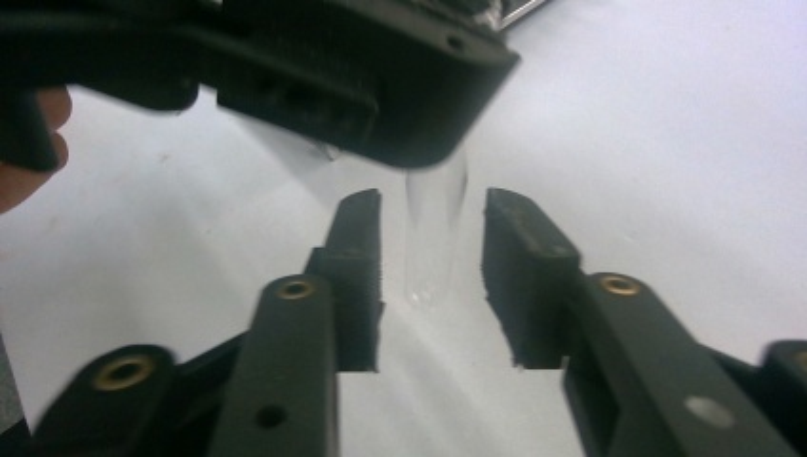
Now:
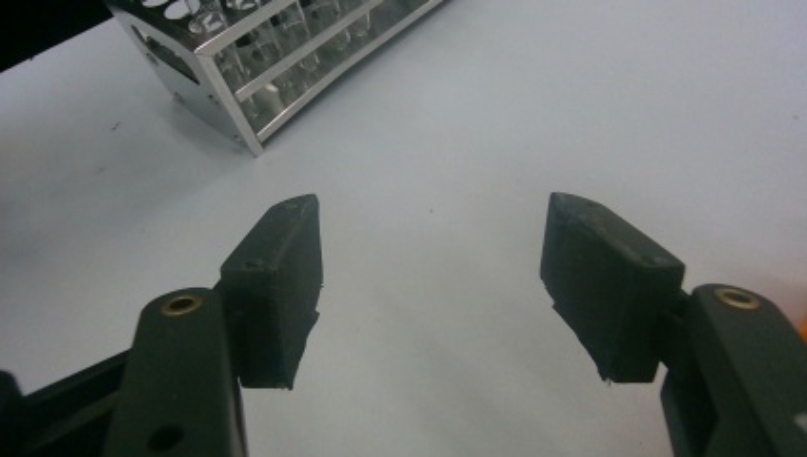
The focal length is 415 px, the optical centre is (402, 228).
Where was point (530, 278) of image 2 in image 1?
hidden
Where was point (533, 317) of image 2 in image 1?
hidden
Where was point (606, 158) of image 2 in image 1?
[727, 205]
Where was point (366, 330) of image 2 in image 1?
[458, 374]
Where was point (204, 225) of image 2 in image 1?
[276, 232]
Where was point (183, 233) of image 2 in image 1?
[253, 238]
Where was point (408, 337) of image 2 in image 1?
[506, 389]
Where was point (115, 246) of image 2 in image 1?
[179, 244]
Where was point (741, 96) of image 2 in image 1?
out of view
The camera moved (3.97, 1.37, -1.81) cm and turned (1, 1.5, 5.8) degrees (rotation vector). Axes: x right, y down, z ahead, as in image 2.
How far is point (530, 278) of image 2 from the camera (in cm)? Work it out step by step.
In image 1: hidden, so can't triangulate
Estimated depth ≈ 18.5 cm
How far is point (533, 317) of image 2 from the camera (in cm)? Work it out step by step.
In image 1: hidden, so can't triangulate
Estimated depth ≈ 17.6 cm
